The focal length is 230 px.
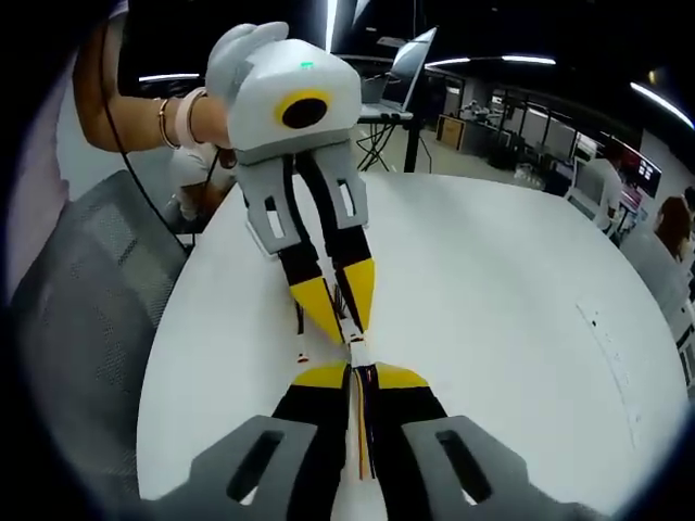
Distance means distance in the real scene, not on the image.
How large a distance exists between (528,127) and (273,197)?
5142 mm

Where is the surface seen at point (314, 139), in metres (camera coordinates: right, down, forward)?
(-0.026, -0.075, 0.124)

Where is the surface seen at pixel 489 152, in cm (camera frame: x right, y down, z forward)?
(263.8, -216.5, 358.8)

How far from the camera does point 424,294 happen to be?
242mm

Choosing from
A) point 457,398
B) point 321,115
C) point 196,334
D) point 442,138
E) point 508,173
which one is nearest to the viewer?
point 321,115

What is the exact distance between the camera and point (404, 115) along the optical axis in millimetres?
420

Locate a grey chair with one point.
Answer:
(77, 293)

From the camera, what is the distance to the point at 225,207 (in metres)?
0.378

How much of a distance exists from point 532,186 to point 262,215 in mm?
4334

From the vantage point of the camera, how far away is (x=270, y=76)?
0.072 metres

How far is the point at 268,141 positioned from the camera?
0.345ft

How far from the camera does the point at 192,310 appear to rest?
20.4 centimetres

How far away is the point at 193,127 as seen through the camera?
129 mm

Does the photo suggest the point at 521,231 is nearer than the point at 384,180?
Yes

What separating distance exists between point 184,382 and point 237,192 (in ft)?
1.306

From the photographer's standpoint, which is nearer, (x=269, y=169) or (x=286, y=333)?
(x=269, y=169)

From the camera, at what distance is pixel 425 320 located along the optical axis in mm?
216

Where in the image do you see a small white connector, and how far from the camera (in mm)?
(356, 350), 127 mm

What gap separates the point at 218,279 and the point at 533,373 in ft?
1.223
